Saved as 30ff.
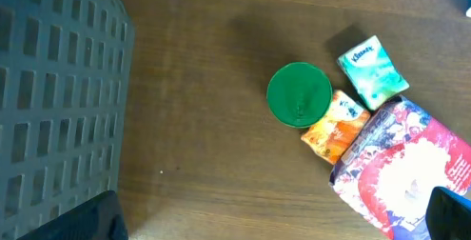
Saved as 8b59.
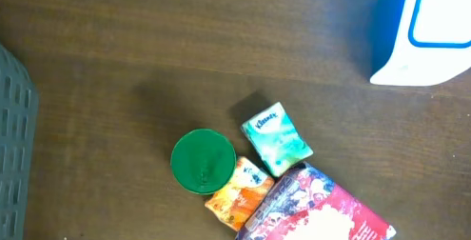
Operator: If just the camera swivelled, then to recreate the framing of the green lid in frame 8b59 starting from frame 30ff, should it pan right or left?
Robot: right
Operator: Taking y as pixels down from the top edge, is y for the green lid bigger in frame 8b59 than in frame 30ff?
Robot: yes
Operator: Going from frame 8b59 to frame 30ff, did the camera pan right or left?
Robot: left
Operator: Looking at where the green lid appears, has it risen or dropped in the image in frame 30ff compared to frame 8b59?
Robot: risen
